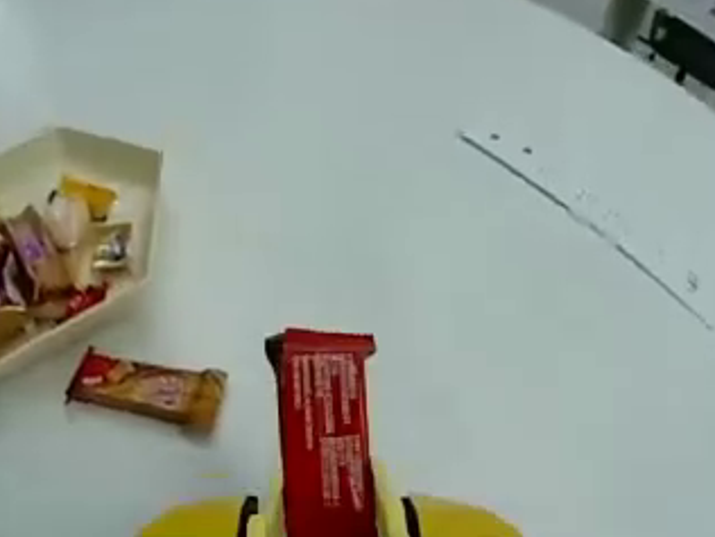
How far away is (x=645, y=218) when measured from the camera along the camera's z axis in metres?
0.40

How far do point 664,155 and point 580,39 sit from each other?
360 mm

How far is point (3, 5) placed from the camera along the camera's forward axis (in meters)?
0.63

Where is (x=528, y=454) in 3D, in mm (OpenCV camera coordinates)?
(97, 103, 242)

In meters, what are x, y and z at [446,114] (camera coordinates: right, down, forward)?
(0.090, -0.155, 0.458)

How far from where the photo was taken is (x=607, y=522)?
8.58 inches

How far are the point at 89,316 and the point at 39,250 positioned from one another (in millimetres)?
67

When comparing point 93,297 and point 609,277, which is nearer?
point 93,297

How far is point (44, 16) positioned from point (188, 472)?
2.476ft

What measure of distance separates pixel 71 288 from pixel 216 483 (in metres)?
0.14

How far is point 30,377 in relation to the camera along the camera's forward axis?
8.90 inches

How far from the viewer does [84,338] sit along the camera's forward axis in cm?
24.7

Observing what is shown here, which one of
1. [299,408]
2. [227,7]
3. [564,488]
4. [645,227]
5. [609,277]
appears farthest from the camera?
[227,7]

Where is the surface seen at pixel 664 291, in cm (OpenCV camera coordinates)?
(25.9, 1.6, 34.4)

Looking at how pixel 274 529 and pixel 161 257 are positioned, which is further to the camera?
pixel 161 257

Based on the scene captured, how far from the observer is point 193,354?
10.05 inches

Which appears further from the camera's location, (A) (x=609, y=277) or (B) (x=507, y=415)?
(A) (x=609, y=277)

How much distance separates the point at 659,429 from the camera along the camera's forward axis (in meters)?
0.26

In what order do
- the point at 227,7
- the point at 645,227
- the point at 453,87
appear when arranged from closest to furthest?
the point at 645,227
the point at 453,87
the point at 227,7

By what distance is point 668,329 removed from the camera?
0.32 metres

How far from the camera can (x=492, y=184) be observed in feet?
1.29

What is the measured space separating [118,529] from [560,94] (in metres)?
0.63

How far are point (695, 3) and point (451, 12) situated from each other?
1716 mm
